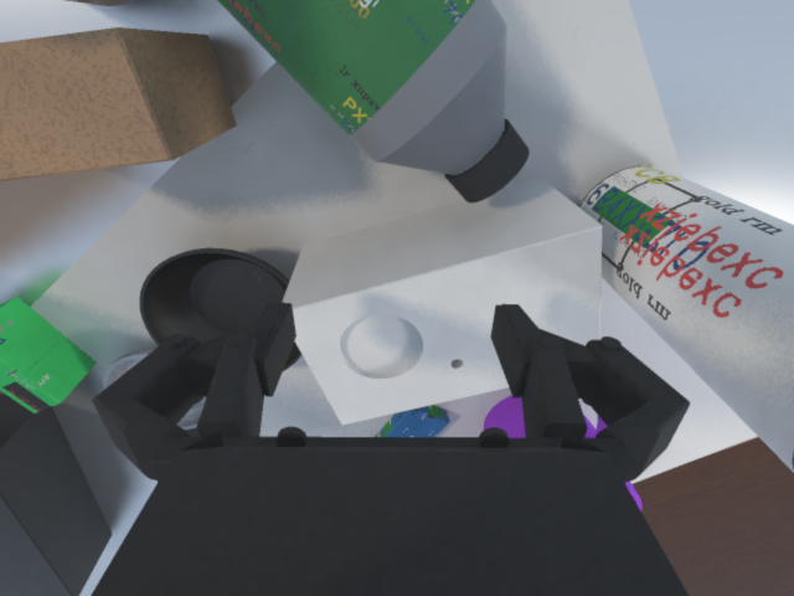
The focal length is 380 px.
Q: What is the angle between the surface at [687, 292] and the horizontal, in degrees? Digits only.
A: 90
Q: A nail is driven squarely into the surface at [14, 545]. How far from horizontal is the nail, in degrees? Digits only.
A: 90
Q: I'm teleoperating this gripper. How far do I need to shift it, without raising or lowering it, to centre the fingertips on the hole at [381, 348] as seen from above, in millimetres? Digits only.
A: 35
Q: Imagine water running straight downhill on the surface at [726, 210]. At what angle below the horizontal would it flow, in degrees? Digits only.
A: 90
